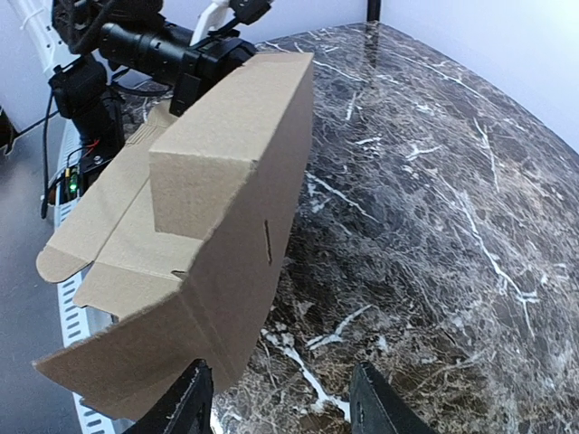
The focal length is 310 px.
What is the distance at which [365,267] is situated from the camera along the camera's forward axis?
299 mm

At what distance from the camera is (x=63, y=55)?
323 millimetres

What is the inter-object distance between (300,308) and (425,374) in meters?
0.132

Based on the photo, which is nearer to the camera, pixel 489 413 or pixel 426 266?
pixel 489 413

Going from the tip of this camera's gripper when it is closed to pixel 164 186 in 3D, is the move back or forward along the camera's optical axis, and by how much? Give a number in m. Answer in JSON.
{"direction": "forward", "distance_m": 0.033}

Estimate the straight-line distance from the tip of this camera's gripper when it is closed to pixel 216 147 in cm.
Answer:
8.9

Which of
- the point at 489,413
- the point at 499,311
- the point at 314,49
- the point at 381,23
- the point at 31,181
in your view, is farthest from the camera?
the point at 381,23

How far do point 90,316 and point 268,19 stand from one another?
72.8 centimetres

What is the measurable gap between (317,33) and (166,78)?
0.566 m

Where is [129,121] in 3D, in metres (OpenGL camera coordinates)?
(-0.269, 0.171, -0.489)

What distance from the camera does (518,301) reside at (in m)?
0.255

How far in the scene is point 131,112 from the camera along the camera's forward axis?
0.506 m

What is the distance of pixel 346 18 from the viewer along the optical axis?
0.746m

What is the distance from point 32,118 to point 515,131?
3.280 feet

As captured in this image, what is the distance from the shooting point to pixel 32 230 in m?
0.354

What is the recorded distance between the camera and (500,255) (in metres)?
0.290

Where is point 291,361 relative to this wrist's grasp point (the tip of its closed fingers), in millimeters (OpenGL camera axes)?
(9, -72, -156)

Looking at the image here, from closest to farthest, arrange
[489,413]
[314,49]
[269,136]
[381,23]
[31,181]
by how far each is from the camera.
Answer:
[269,136]
[489,413]
[31,181]
[314,49]
[381,23]

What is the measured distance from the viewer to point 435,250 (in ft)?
0.994

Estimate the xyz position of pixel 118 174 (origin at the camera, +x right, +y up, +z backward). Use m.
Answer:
(-0.157, 0.041, -0.270)

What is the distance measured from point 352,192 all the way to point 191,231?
0.256 metres

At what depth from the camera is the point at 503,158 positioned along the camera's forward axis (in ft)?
1.244

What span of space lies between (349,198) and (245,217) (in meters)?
0.253

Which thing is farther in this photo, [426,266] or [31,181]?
[31,181]

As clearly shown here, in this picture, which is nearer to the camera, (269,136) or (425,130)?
(269,136)

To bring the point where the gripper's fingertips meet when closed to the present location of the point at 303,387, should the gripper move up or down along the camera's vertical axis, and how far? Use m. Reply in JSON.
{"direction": "down", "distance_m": 0.091}

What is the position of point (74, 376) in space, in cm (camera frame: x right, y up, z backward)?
(-6.4, -4.9, -7.2)
